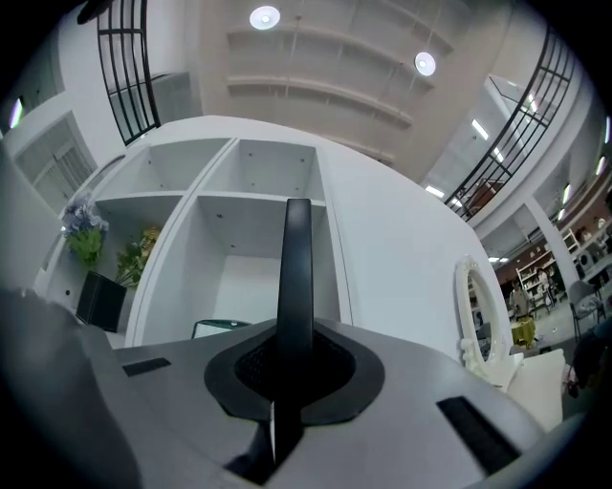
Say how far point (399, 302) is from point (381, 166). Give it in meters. They're about 1.254 meters apart.
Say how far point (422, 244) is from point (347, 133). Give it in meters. They're about 4.928 meters apart.
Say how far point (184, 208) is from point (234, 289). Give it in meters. They're about 0.263 meters apart.
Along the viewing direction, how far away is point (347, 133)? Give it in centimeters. About 393.8 centimeters.
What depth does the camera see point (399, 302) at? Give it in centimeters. Estimated at 46.7 centimeters.
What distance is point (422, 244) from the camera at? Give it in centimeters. Its depth is about 67.2 centimeters.
